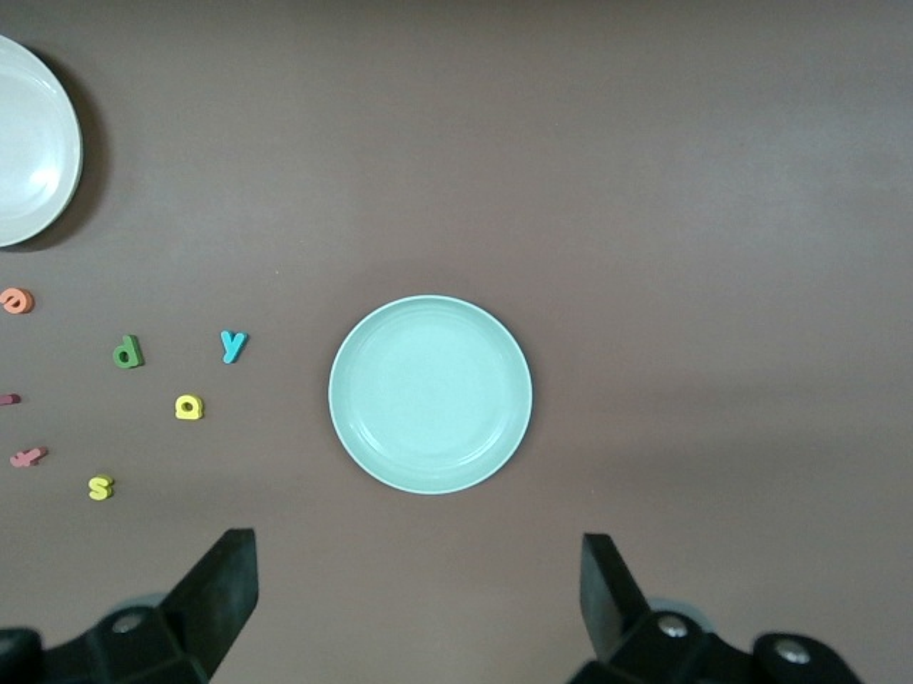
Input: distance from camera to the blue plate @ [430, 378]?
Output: 0.56 m
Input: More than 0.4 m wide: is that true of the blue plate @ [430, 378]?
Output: no
